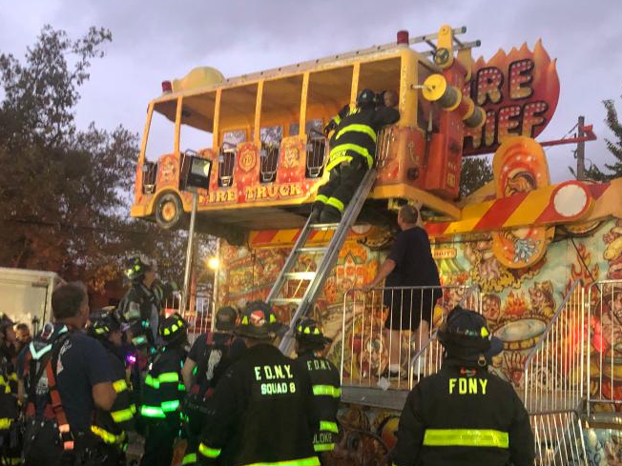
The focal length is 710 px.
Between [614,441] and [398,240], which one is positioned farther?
[398,240]

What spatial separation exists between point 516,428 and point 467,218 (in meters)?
6.33

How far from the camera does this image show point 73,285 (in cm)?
456

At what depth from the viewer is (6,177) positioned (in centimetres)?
2151

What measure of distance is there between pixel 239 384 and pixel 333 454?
3.98 metres

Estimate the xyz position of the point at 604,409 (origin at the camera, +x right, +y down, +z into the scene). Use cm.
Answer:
(323, 194, 790)

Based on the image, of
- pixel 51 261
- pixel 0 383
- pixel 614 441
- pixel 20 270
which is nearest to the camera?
pixel 0 383

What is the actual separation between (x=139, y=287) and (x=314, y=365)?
3.41 metres

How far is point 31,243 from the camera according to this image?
75.9 ft

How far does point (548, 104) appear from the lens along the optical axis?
34.5 ft

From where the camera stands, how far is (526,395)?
20.0 ft

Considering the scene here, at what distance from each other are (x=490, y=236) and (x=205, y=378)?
16.3 ft

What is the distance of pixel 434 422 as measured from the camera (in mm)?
3754

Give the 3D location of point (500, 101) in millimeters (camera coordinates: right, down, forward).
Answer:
(2886, -2007, 10905)

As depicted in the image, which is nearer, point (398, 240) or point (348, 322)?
point (398, 240)

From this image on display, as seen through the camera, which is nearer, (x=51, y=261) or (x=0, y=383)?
(x=0, y=383)

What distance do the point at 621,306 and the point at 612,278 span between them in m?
0.40

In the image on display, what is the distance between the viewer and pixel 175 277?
2624 cm

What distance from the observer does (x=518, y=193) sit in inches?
373

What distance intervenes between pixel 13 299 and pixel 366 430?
31.4 ft

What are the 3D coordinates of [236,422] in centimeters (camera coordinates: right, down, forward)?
(-43, 109, 406)

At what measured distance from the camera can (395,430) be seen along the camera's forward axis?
6.97 meters

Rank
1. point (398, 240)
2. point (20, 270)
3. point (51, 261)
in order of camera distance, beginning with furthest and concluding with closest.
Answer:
1. point (51, 261)
2. point (20, 270)
3. point (398, 240)
